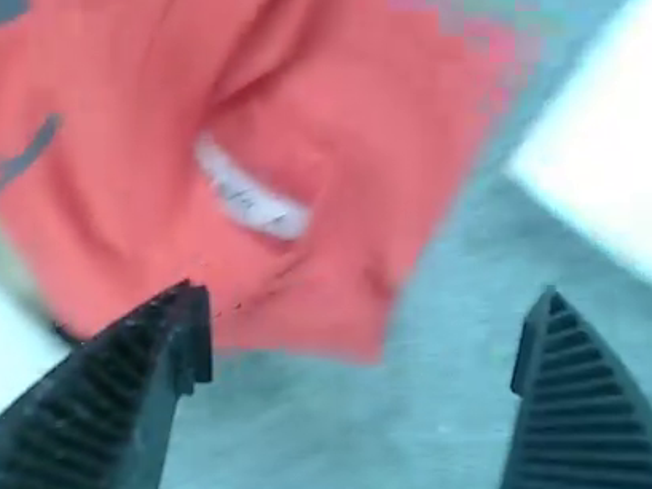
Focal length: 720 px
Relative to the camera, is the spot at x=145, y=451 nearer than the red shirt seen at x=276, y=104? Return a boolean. True
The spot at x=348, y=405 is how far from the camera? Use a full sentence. Along the camera's viewing axis, the spot at x=348, y=405 is 25.7 centimetres out.
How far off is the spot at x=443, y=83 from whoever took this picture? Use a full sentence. The spot at x=443, y=83 lies at roughly 19.6 centimetres from the camera.
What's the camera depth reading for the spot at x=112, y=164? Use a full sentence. In camera coordinates, the spot at x=112, y=164 has a depth of 20.5 centimetres.
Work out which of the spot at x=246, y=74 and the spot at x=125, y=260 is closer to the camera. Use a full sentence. Between the spot at x=246, y=74 and the spot at x=125, y=260, the one more in the foreground is the spot at x=246, y=74.
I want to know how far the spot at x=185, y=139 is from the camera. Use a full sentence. The z-distance from the camera to the spot at x=185, y=139 is 20.2 centimetres.
